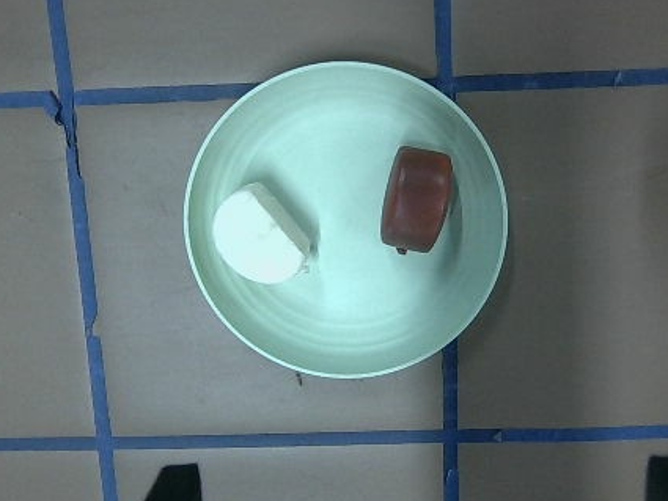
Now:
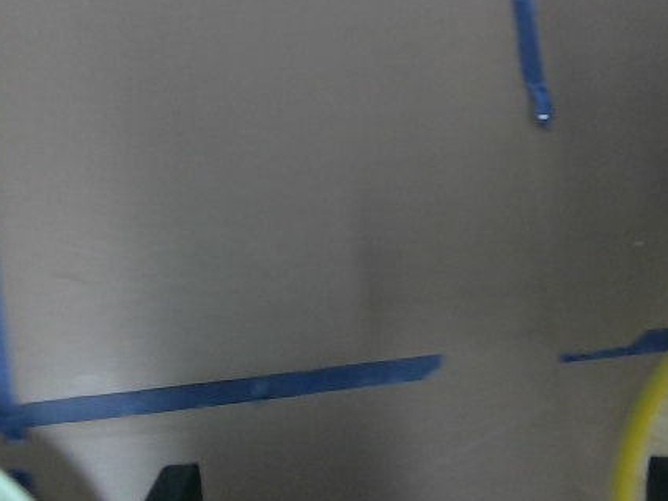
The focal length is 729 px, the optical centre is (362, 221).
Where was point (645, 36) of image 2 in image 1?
out of view
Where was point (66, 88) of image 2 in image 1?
out of view
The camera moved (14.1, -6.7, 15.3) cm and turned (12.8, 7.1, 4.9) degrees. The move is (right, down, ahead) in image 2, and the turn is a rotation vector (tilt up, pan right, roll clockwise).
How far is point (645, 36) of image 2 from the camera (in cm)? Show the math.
In image 1: out of view, so can't triangulate
Depth by eye ≈ 32.4 cm
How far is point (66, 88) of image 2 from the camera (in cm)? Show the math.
In image 1: out of view, so can't triangulate
Depth by eye ≈ 31.5 cm
